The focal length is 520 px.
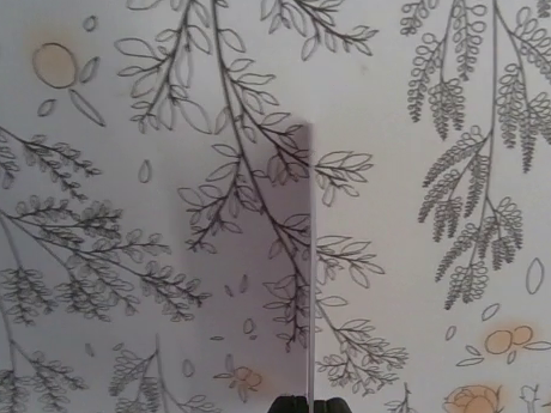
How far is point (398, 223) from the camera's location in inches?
4.89

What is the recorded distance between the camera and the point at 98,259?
0.131 m

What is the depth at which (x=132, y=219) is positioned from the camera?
12.5 cm

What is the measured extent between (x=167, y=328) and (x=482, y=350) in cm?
8.9

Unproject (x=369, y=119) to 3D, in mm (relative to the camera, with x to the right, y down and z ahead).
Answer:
(20, -19, 113)

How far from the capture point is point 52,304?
0.138m

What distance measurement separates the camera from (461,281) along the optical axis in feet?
0.432

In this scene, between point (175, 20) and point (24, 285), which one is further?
point (24, 285)

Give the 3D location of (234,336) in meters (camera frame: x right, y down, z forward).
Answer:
(-0.011, 0.036, 0.142)

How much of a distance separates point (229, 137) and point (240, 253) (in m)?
0.030

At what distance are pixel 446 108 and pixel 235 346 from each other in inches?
3.28

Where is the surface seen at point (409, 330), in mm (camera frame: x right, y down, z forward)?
(37, 34, 140)

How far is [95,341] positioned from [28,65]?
0.074 metres

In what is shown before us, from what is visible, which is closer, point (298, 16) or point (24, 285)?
point (298, 16)

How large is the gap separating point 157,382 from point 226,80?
0.297ft

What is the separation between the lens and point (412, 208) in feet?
0.401

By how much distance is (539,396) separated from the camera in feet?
0.496

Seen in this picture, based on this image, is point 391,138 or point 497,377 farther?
point 497,377

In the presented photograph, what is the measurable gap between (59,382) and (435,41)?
0.135 metres

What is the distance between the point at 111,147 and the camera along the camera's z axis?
0.384ft

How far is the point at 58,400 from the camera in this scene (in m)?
0.154
